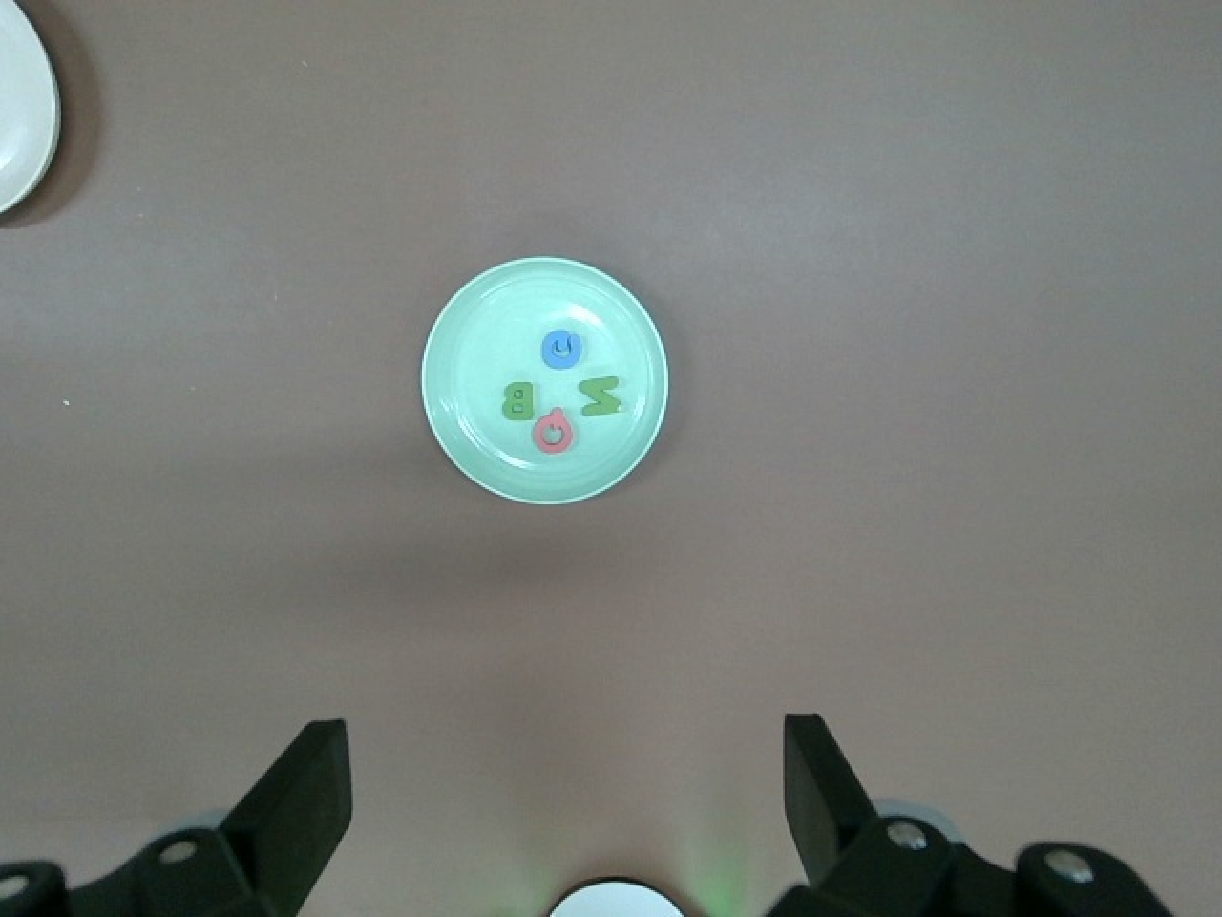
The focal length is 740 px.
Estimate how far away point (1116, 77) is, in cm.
56.3
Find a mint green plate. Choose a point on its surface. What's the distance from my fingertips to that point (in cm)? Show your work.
Where the fingertips would meet: pixel (566, 730), depth ≈ 16.4 cm
Mint green plate: pixel (545, 377), depth ≈ 61.5 cm
Forward = object depth − fingertip depth = 61.5 − 16.4 = 45.1 cm
Right of the fingertips ≈ -4.7 cm
Down from the fingertips ≈ -13.0 cm
Distance = √(forward² + right² + down²) = √(45.1² + (-4.7)² + (-13.0)²) = 47.2 cm
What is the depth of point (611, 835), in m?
0.698
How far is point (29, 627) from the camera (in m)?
0.677
